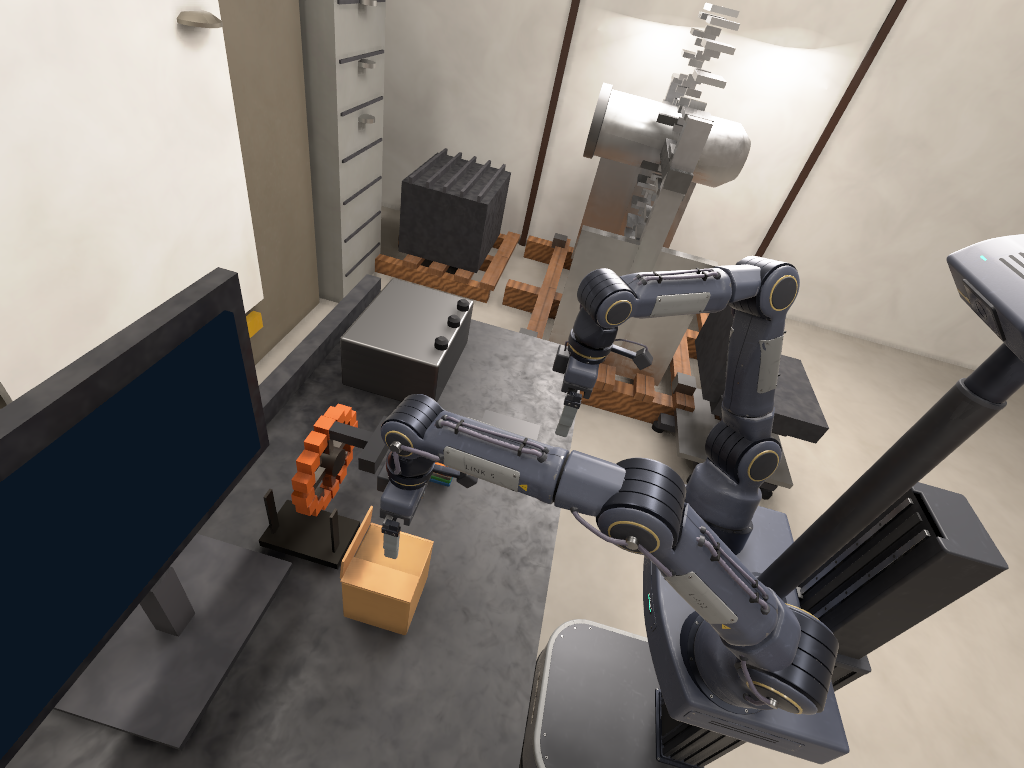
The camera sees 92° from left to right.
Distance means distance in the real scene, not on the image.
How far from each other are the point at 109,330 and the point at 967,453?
14.729 ft

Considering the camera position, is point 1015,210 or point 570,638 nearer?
point 570,638

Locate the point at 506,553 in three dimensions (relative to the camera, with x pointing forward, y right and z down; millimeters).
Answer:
(1061, -12, 361)

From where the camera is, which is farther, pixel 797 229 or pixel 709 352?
pixel 797 229

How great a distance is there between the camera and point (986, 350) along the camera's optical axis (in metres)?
3.92

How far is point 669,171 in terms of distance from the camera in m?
2.07

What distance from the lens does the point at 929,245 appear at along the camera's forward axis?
11.652 feet

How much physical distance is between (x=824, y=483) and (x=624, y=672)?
1.82 metres

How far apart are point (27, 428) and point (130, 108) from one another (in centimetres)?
144.7

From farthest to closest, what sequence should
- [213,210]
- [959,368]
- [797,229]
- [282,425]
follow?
[959,368] → [797,229] → [213,210] → [282,425]

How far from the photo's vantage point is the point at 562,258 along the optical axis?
12.051ft

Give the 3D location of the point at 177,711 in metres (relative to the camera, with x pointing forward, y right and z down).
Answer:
(0.745, -0.501, 0.490)

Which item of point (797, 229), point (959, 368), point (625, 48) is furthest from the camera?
point (959, 368)

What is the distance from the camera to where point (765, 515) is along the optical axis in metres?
1.11

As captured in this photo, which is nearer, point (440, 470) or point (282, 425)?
point (440, 470)

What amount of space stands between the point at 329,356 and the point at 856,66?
11.784 ft

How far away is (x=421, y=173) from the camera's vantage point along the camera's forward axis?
320.5cm

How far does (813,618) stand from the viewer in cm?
67.7

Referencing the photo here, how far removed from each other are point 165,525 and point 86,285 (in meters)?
1.20

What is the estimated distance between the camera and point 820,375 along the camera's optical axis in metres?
3.52

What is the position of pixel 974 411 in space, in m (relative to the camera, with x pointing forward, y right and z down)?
(0.604, 0.561, 0.033)

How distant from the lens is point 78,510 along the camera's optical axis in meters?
0.54

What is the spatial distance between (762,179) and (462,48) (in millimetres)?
2272
